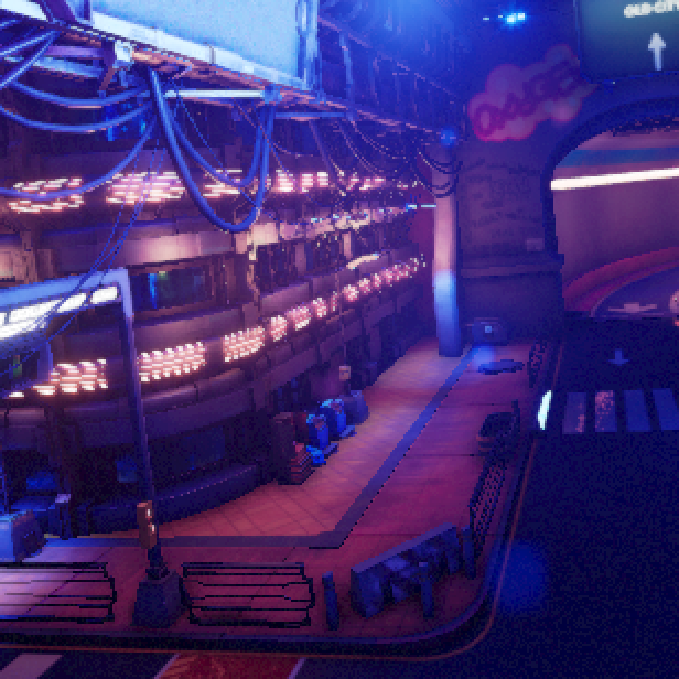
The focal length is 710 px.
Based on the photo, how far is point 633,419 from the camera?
23.3 metres

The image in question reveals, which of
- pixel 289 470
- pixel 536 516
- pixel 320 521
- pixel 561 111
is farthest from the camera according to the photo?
pixel 561 111

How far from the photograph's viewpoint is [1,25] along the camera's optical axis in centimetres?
928

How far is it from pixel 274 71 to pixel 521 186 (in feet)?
82.9

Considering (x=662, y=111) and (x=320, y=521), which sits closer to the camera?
(x=320, y=521)

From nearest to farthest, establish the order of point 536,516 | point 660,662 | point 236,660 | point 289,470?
1. point 660,662
2. point 236,660
3. point 536,516
4. point 289,470

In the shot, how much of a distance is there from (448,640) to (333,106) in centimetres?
1360

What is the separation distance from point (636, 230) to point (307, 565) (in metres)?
49.8

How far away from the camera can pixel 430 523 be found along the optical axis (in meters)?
18.3

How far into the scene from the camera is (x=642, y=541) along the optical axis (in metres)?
15.9

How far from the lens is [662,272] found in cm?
5467

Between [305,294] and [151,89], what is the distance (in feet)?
45.5

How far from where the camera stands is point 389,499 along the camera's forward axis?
20117 millimetres

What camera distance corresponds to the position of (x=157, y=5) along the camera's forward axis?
32.9 feet

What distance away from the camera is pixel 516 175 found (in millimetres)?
35705

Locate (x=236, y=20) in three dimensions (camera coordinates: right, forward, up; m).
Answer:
(-1.73, 11.99, 5.55)

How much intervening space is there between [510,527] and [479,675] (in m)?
5.24

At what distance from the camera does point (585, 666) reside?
12514 mm

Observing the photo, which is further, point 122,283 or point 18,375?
point 122,283

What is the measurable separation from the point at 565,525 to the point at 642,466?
404 centimetres

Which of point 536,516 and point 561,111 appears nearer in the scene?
point 536,516

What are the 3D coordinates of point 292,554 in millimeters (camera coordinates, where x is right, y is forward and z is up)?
(-904, 18069, -4886)

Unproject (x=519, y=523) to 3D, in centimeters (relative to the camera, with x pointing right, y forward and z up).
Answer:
(456, 1782, -445)
